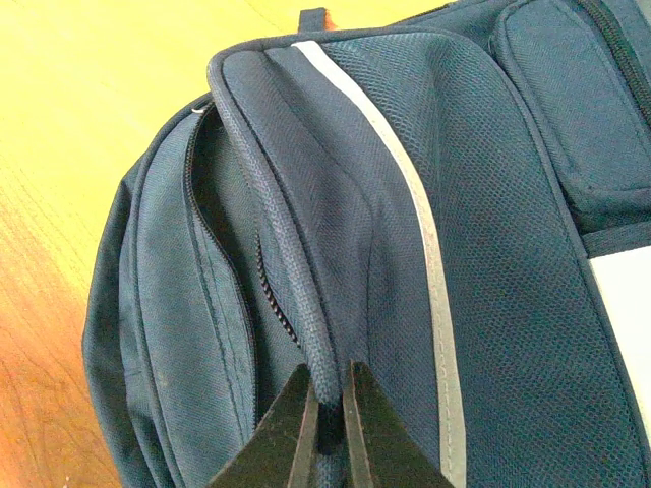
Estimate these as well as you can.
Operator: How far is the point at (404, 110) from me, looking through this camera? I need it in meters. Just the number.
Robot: 0.154
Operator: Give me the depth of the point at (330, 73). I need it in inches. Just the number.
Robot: 5.9
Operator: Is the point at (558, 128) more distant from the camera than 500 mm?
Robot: no
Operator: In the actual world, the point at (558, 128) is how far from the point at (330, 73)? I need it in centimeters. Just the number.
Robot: 11.8
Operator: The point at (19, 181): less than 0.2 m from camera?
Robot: no
